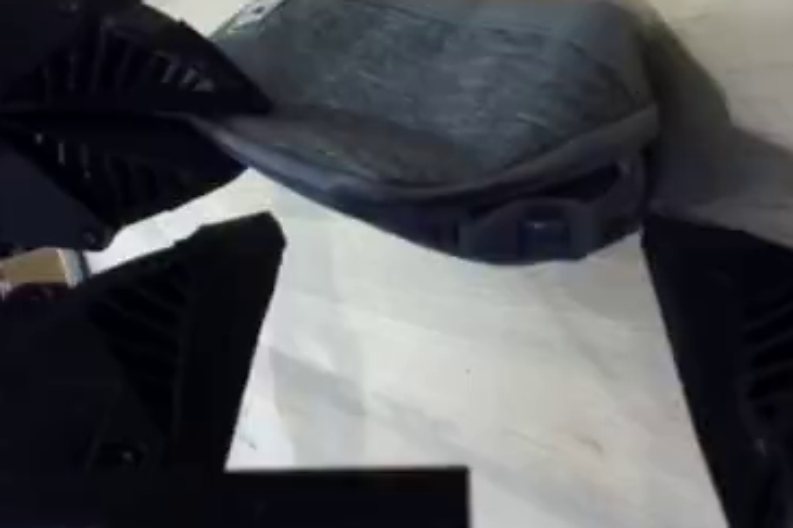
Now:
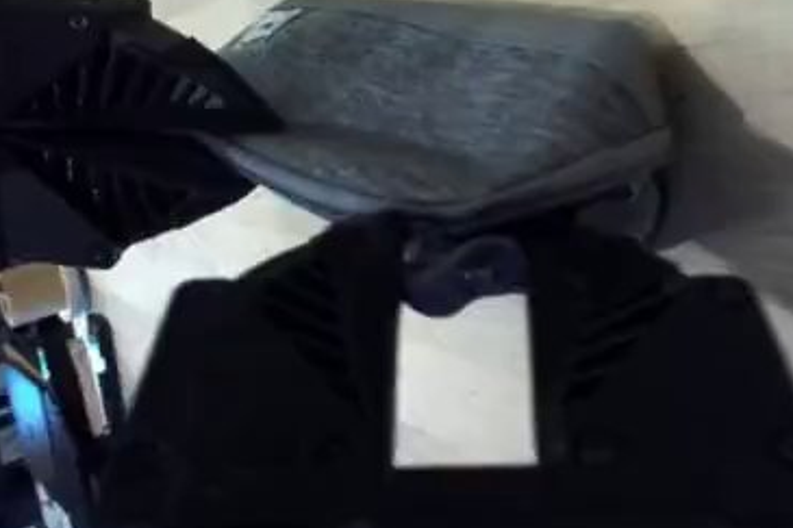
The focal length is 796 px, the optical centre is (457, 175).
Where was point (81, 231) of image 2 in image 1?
[73, 214]
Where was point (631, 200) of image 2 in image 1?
[621, 180]
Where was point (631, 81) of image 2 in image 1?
[614, 61]
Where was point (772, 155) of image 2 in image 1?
[755, 131]
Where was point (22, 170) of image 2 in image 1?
[14, 153]
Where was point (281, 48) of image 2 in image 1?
[272, 33]
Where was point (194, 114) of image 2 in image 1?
[183, 96]
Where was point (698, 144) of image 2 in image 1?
[683, 121]
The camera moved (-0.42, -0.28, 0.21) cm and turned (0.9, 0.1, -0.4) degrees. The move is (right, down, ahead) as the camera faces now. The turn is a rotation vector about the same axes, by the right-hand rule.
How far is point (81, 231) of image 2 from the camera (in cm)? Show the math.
In image 1: (73, 214)
Lens distortion: small
Without the rotation = (73, 214) rotated by (-0.9, -0.1, 0.4) degrees = (71, 224)
Parallax in x = 71 - 81 = -10 px
Pixels from centre = 71 - 457 = -386 px
Depth = (focal length × move right - pixels from centre × move ahead) / parallax = (796 × (-0.42) - (-386) × 0.21) / (-10) = (-334.32 - (-81.06)) / (-10) = -253.26 / (-10) = 25.3 cm
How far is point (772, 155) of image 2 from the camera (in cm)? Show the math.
In image 1: (755, 131)
Lens distortion: small
Without the rotation = (755, 131) rotated by (-0.9, -0.1, 0.4) degrees = (753, 146)
Parallax in x = 753 - 772 = -19 px
Pixels from centre = 753 - 457 = 296 px
Depth = (focal length × move right - pixels from centre × move ahead) / parallax = (796 × (-0.42) - 296 × 0.21) / (-19) = (-334.32 - 62.16) / (-19) = -396.48 / (-19) = 20.9 cm
